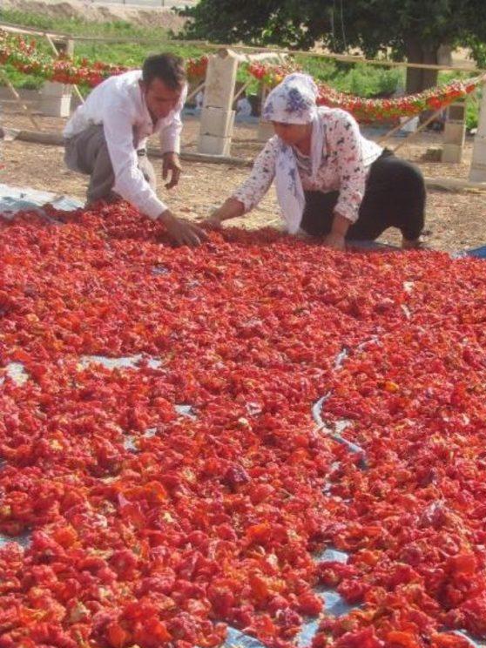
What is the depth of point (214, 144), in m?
12.711
